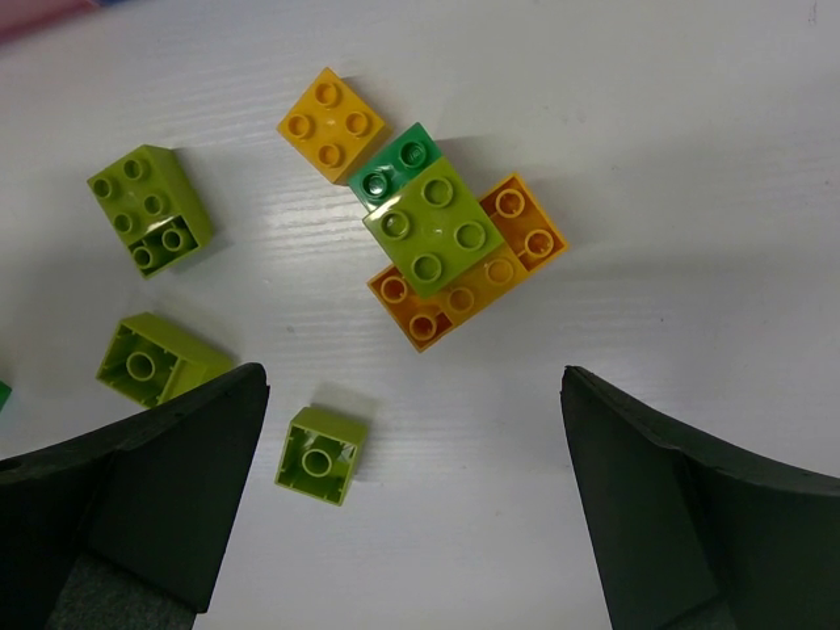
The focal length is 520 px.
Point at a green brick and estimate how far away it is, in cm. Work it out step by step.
Location: (147, 197)
Edge pixels: (125, 158), (183, 258)
Size in pixels = √((183 - 125)² + (258 - 158)²) = 116 px
True size ≈ 4.6 cm
Depth = focal length · true size / size in pixels = 520 · 4.6 / 116 = 20.6 cm
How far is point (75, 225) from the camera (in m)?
0.24
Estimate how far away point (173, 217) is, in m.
0.21
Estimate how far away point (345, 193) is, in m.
0.22
